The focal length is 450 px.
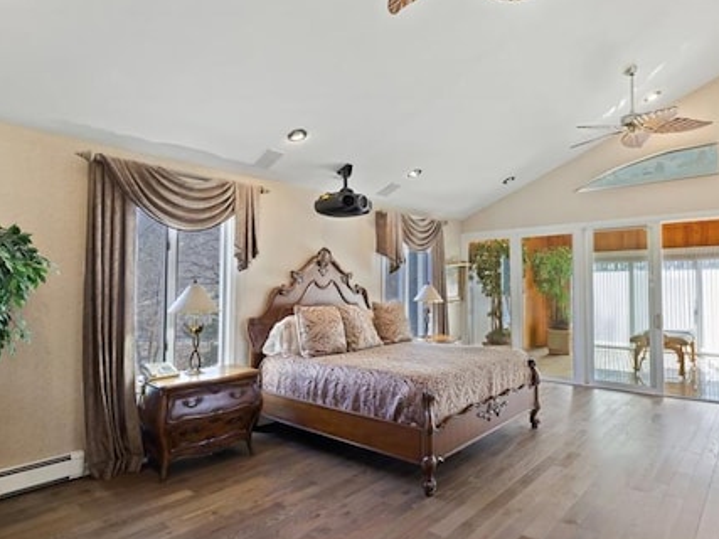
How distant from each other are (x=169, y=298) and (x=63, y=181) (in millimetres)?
1208

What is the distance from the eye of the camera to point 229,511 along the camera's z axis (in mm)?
2802

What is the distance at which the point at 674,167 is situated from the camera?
570cm

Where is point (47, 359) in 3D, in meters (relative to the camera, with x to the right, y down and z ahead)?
(-2.18, 0.63, 3.11)

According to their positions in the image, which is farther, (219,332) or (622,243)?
(622,243)

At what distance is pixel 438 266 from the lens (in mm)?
6874

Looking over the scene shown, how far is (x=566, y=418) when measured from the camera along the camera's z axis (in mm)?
4772

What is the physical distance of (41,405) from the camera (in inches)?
121

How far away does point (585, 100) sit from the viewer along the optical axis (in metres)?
4.88

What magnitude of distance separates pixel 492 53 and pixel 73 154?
336 centimetres

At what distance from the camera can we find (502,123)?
16.2 feet

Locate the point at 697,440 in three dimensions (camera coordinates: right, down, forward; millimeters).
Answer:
(2976, 1506, 4094)

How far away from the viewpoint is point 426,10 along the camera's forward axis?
310 cm

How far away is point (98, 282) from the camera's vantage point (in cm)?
324

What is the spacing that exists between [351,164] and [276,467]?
9.81 feet

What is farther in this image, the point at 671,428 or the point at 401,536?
the point at 671,428

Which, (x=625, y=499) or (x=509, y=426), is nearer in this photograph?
(x=625, y=499)

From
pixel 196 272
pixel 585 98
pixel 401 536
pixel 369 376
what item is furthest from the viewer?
pixel 585 98

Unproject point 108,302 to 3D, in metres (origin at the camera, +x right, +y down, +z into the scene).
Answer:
(-1.86, 0.24, 3.30)

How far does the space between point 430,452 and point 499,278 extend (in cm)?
464

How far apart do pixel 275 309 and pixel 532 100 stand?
3340 millimetres

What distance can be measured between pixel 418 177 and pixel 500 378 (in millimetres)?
2707

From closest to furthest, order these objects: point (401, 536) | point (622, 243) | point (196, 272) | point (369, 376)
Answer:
point (401, 536)
point (369, 376)
point (196, 272)
point (622, 243)
